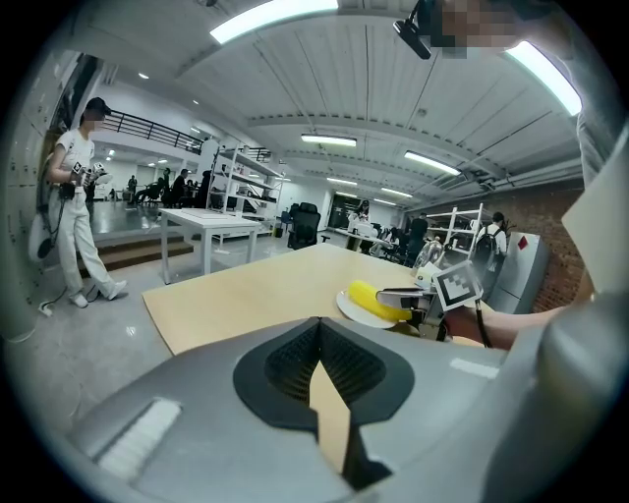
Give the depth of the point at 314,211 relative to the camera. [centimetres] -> 252.4 cm.
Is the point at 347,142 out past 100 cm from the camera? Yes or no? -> Yes
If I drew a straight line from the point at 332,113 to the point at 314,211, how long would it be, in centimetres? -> It's about 188.0 cm.
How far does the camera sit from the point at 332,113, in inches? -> 84.0 in or so.
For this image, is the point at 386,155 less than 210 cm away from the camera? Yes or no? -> No
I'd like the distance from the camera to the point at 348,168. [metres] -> Maybe 4.531 m.
